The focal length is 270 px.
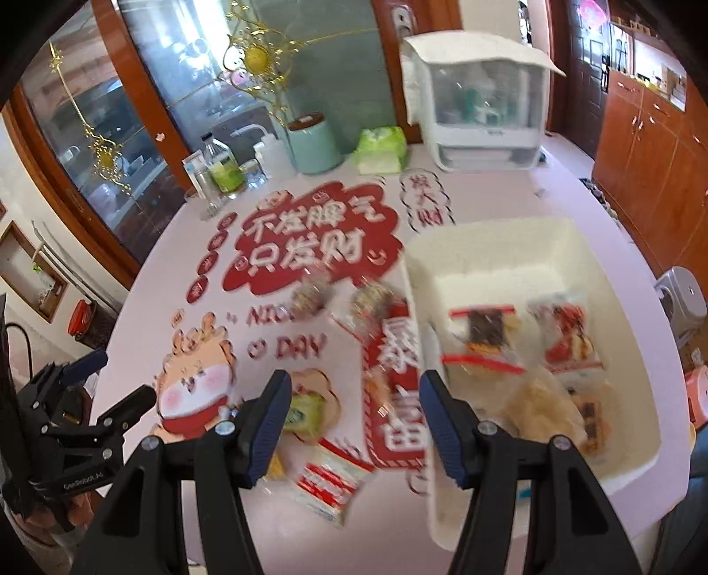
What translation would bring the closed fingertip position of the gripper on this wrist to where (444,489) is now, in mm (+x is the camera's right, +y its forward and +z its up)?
(79, 62, -129)

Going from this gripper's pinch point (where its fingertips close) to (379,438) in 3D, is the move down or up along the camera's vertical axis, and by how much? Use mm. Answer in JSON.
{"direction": "down", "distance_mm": 103}

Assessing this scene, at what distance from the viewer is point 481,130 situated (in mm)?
374

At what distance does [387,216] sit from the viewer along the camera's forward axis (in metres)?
0.439

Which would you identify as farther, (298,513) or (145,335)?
(145,335)

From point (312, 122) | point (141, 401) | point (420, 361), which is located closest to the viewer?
point (141, 401)

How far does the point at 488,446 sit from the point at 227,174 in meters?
0.713

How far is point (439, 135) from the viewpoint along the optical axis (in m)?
0.404

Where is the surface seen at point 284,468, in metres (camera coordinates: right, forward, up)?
(-0.079, 0.255, -0.183)

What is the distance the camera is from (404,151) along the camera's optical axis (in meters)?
0.503

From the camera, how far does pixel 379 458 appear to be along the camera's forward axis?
0.802ft

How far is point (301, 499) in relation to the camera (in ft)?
0.760

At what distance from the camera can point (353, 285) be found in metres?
0.373

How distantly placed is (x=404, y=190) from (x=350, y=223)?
5.03 inches

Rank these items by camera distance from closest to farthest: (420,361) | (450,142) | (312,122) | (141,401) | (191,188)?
(141,401)
(420,361)
(450,142)
(312,122)
(191,188)

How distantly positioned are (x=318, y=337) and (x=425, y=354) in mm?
150

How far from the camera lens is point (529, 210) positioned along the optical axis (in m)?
0.384

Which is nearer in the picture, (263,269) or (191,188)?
(263,269)

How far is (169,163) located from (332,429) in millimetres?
830

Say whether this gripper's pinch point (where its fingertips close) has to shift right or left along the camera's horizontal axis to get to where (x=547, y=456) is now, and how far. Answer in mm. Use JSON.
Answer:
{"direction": "right", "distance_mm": 57}

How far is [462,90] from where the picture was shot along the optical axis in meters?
0.337

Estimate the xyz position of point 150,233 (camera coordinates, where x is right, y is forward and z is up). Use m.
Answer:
(-1.224, 1.236, 0.426)

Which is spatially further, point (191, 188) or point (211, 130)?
point (191, 188)

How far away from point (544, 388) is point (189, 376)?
45.5 centimetres

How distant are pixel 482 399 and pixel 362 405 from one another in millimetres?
130

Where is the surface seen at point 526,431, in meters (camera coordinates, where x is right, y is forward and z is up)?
(0.153, 0.185, -0.112)

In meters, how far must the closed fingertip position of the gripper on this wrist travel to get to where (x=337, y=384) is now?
0.181
